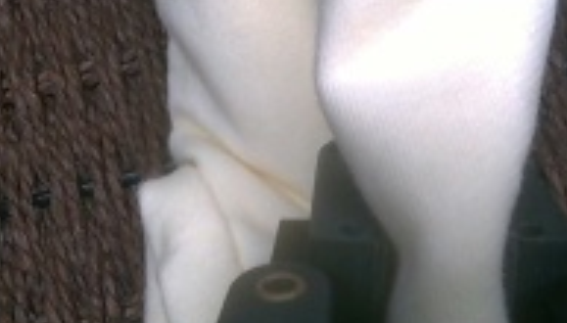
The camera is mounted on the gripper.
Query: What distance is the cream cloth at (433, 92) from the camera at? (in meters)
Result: 0.074 m
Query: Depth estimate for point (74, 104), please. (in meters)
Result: 0.154 m
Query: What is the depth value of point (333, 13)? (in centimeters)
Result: 7.9 cm
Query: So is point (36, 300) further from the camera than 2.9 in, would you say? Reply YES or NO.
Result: YES
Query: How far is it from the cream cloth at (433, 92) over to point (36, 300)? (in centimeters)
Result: 11.1 cm
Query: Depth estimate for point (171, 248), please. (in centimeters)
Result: 12.1 cm
